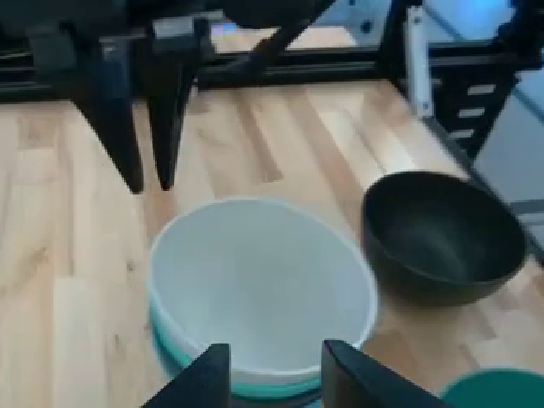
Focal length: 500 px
Q1. Can the hand, opened 200 mm, get around the black bowl at 442,238? Return a boolean.
A1. true

Q2. Tell me: the teal bowl at 524,404 or the black bowl at 442,238, which is nearer the camera?
A2. teal bowl

Q3. For this image, determine the depth of the white bowl at 259,280. In millimeters, please. Leave out the unit.
A3. 366

Q4. How distant is the teal bowl at 524,404 from the black bowl at 442,238, in millimeters? Leave out the unit.
A4. 192

